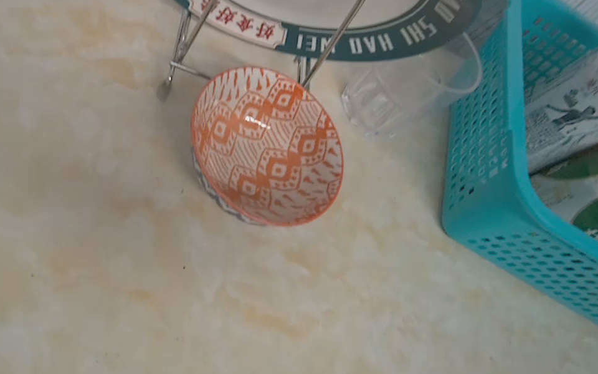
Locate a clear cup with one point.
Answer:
(387, 99)

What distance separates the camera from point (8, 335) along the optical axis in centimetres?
21.4

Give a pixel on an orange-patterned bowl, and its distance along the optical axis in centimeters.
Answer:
(267, 147), 34.0 centimeters

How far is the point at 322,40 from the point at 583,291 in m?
0.291

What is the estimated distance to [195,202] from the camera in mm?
305

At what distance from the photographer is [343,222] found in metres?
0.370

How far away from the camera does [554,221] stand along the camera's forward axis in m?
0.342

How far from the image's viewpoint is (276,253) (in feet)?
1.070

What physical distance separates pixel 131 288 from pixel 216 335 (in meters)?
0.064

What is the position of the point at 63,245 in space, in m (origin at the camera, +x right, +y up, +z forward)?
(-0.151, -0.037, 0.245)

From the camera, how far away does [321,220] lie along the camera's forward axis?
35.9cm

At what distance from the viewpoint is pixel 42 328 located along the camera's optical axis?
225 millimetres

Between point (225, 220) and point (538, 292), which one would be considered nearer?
point (225, 220)

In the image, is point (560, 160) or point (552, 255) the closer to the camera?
point (552, 255)

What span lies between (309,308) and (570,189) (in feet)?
0.743

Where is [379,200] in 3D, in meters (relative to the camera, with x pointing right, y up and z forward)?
(0.065, -0.010, 0.399)

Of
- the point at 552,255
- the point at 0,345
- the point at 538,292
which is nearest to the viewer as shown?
the point at 0,345

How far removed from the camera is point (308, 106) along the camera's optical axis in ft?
1.076

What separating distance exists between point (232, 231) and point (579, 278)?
0.919 ft
